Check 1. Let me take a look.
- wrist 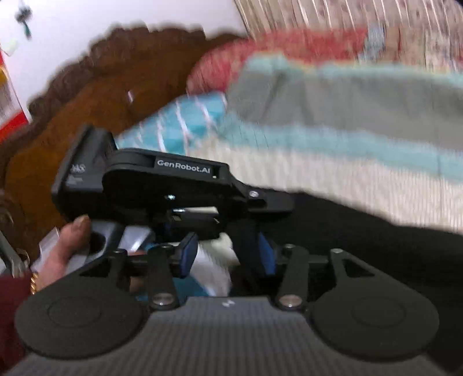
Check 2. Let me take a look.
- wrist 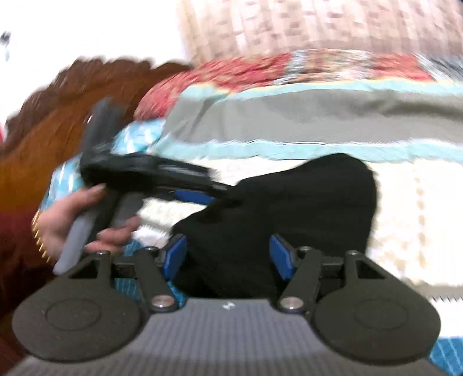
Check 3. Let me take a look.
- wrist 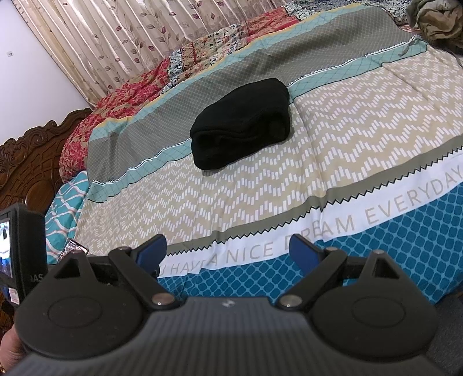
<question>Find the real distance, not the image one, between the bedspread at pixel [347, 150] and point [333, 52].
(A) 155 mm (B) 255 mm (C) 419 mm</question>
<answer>(C)</answer>
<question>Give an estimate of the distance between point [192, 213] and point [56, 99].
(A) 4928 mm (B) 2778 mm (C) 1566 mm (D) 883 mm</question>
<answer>(C)</answer>
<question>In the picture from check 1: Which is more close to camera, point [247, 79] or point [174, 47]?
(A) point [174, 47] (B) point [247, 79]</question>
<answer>(B)</answer>
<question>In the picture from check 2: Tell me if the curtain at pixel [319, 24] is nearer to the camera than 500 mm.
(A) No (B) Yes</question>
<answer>(A)</answer>
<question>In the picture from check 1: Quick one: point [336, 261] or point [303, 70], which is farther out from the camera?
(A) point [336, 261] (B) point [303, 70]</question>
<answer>(B)</answer>
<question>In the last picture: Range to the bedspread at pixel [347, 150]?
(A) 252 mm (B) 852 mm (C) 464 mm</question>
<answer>(A)</answer>
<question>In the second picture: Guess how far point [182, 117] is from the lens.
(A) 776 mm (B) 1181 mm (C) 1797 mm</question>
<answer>(A)</answer>
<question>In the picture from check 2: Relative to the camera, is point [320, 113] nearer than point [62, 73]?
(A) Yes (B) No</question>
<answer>(A)</answer>
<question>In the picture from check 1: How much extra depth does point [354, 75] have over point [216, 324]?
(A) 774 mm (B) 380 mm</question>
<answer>(B)</answer>
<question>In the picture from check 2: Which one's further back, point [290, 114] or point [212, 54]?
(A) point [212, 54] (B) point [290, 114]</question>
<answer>(A)</answer>
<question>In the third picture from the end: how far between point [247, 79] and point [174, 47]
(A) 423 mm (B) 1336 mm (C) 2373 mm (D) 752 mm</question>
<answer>(A)</answer>
